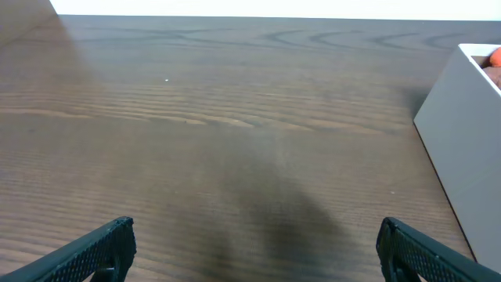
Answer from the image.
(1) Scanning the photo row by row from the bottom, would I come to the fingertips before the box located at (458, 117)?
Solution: Yes.
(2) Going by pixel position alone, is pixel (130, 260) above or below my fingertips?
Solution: Pixel (130, 260) appears below the fingertips in the image.
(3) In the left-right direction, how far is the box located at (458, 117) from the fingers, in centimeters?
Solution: Around 19.1 cm right.
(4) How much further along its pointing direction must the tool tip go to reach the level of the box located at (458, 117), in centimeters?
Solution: Still 14.8 cm.
